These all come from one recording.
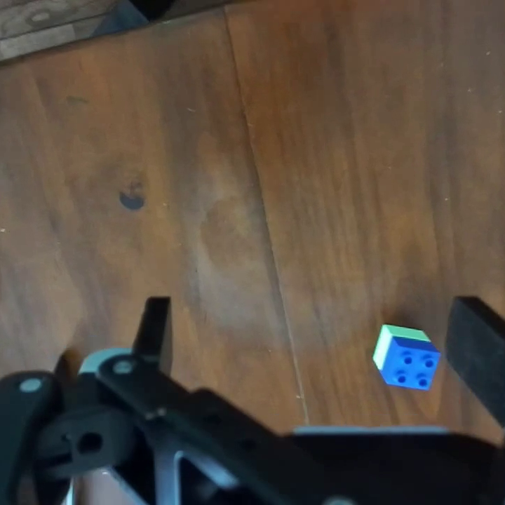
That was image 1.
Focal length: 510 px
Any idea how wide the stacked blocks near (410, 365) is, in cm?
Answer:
Measured across, the stacked blocks near (410, 365) comes to 5.0 cm.
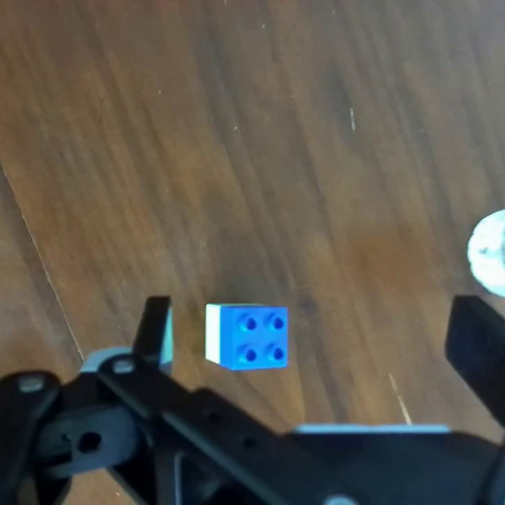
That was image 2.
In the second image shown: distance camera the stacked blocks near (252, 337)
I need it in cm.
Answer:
The range from the camera to the stacked blocks near (252, 337) is 26.3 cm.
